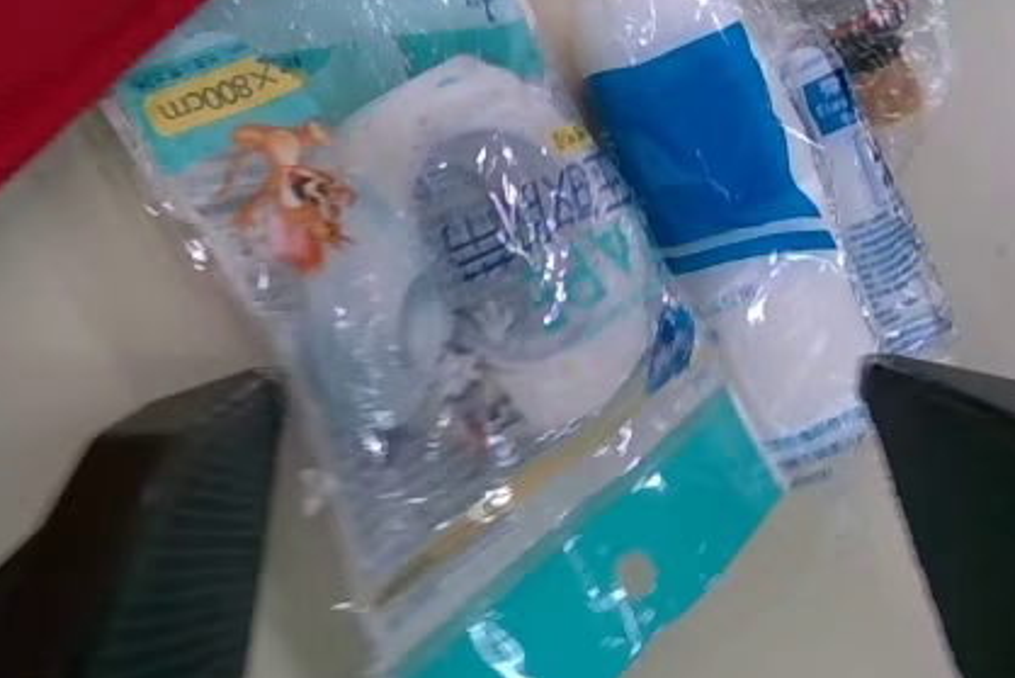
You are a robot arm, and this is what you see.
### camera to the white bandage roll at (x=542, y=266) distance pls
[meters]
The estimated depth of the white bandage roll at (x=542, y=266) from the camera is 0.128m.

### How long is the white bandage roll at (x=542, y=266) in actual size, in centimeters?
The longest measurement of the white bandage roll at (x=542, y=266) is around 5.0cm.

